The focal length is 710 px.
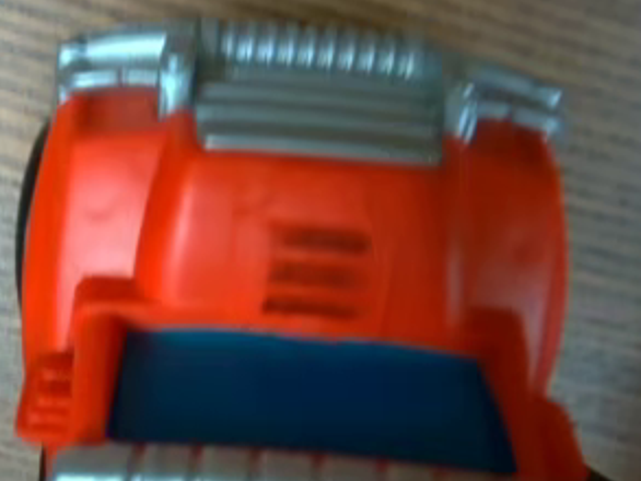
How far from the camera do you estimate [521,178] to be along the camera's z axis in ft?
0.240

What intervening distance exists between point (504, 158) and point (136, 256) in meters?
0.038

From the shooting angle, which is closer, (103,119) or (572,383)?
(103,119)

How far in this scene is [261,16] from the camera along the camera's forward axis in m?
0.095

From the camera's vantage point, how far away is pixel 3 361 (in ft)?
0.390

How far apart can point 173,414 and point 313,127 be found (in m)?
0.029

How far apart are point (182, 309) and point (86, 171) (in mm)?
16

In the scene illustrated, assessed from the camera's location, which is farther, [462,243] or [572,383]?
[572,383]

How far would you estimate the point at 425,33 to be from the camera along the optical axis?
9.9 centimetres

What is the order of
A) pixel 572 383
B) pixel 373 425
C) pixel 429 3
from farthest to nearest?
pixel 572 383 > pixel 429 3 > pixel 373 425

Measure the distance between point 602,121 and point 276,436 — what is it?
71 millimetres

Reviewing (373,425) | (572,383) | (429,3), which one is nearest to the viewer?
(373,425)

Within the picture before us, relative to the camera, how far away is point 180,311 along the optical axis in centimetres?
6.5

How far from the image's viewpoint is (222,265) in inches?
2.56

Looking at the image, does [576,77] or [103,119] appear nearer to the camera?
[103,119]

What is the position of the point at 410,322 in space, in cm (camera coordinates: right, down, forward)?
(0.8, 0.8, 6.9)

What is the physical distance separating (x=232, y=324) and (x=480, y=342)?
0.080 feet

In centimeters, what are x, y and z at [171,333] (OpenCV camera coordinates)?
(-1.4, 0.9, 6.6)

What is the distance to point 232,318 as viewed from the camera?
0.066 m

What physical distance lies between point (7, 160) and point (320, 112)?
0.057 metres

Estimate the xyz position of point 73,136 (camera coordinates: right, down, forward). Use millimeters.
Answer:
(-24, -10, 67)

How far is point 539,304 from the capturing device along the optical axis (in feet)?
0.247

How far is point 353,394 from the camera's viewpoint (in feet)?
0.217
